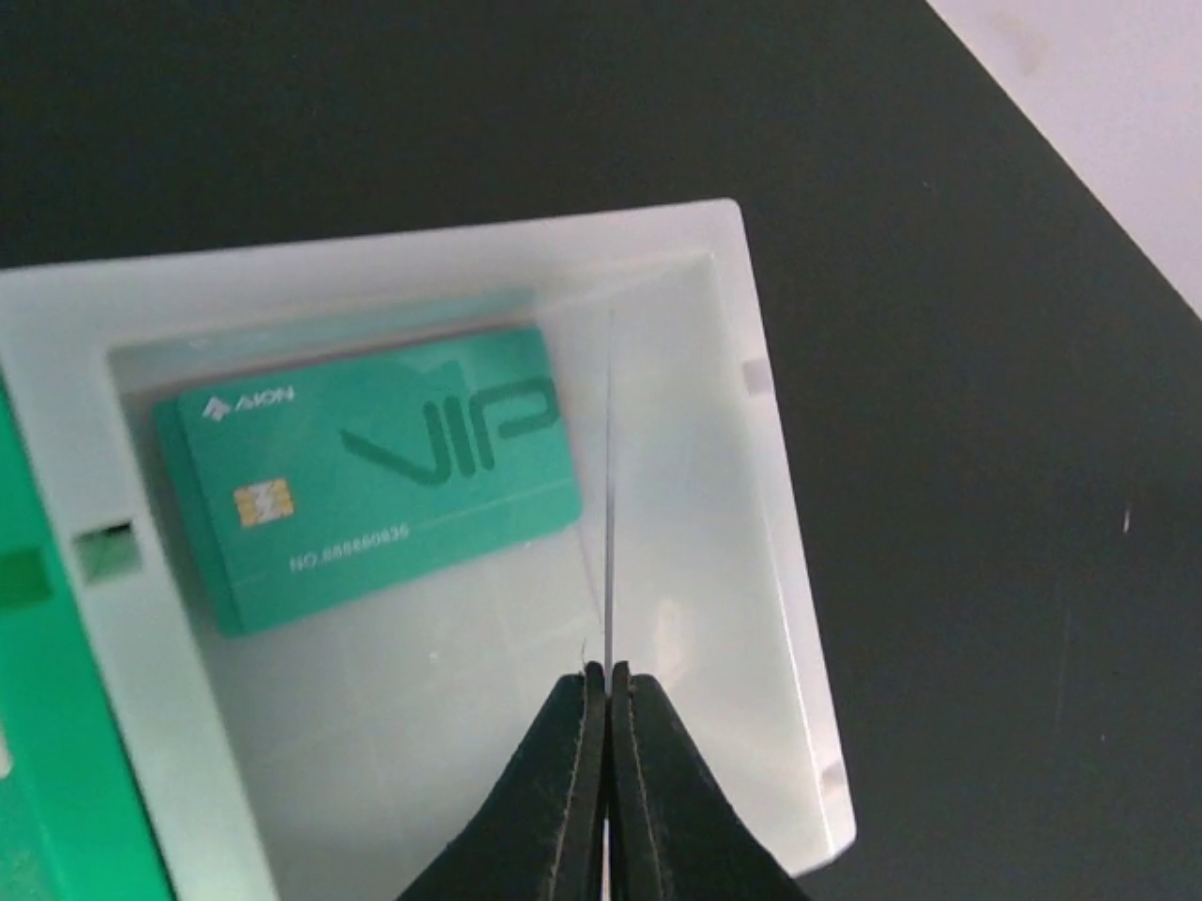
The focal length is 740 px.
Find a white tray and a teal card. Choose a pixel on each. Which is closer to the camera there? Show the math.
White tray: pixel (752, 488), depth ≈ 15.1 cm
Teal card: pixel (367, 472), depth ≈ 17.2 cm
Compare the depths: 15.1 < 17.2
Closer: white tray
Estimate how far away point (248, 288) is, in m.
0.101
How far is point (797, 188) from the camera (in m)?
0.262
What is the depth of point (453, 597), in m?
0.193
